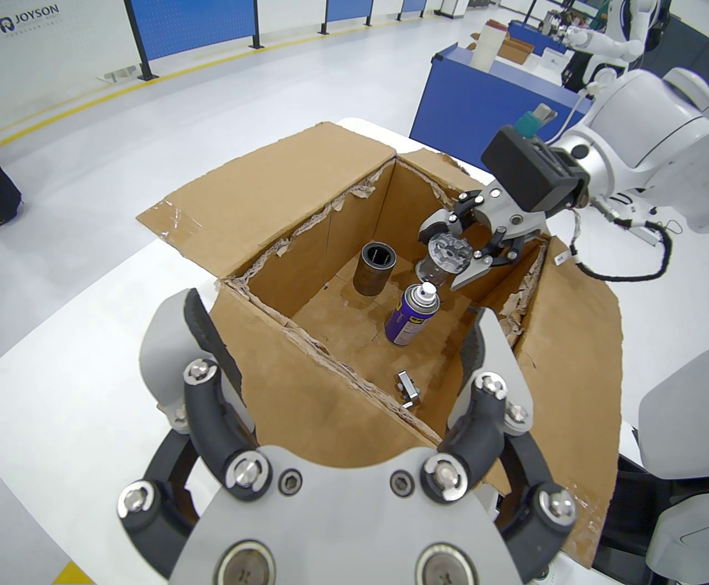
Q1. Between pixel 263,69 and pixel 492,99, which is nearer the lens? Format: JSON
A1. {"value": "pixel 492,99"}

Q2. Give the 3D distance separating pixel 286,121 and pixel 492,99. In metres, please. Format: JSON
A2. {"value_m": 1.71}

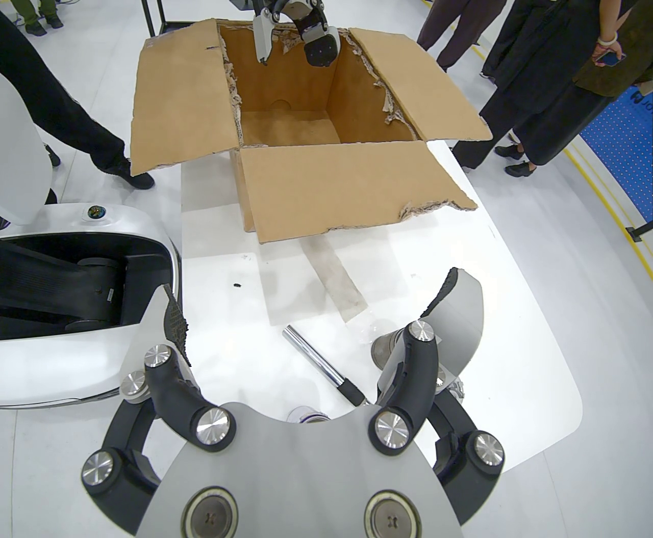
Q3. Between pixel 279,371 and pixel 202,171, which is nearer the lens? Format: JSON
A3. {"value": "pixel 279,371"}

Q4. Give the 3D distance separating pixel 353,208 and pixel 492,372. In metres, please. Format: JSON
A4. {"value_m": 0.35}

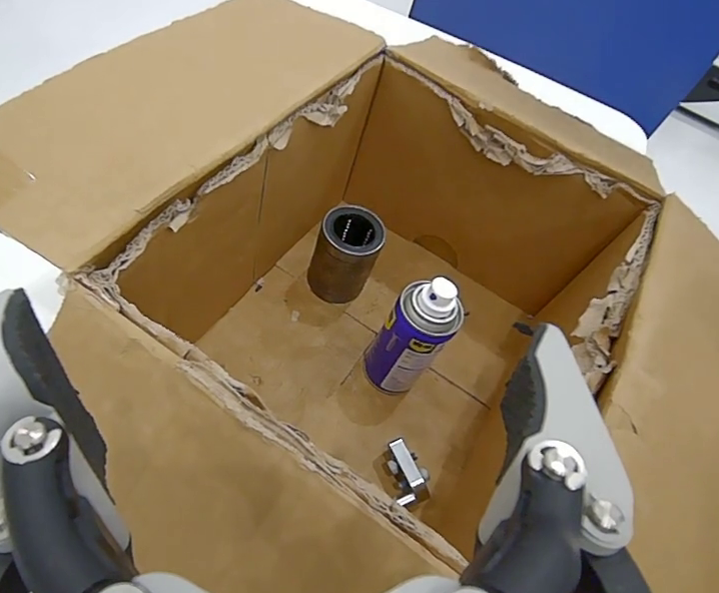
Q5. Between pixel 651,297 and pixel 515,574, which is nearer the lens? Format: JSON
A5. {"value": "pixel 515,574"}

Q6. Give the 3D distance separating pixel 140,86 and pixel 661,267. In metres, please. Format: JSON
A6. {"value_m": 0.33}

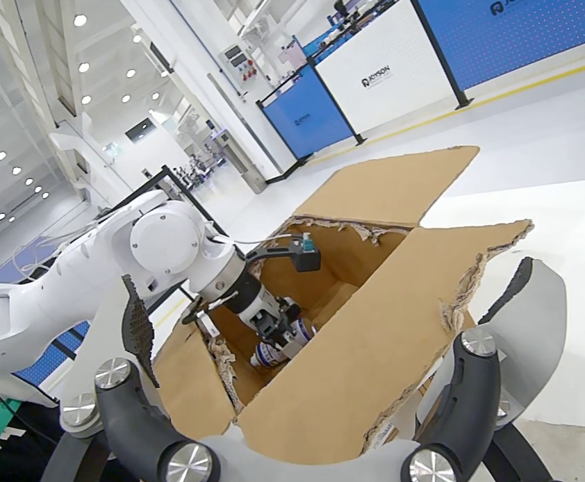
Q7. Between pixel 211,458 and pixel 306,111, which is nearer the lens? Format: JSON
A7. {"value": "pixel 211,458"}

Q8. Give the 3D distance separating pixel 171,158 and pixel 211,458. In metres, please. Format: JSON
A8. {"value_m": 6.48}

